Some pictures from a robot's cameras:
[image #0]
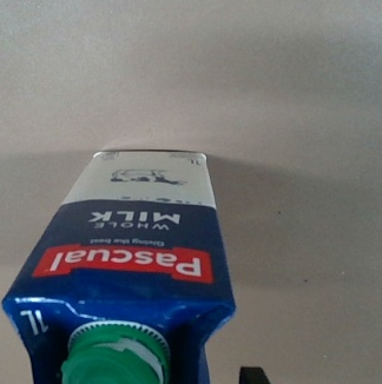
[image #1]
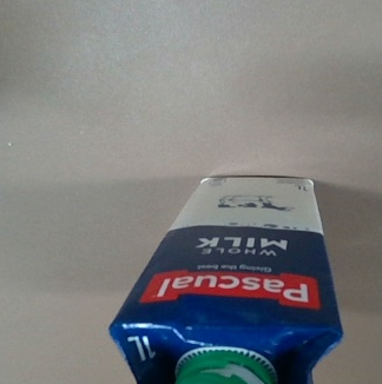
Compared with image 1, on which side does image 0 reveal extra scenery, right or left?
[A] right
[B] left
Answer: [A]
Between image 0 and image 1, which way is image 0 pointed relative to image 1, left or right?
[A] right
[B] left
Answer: [A]
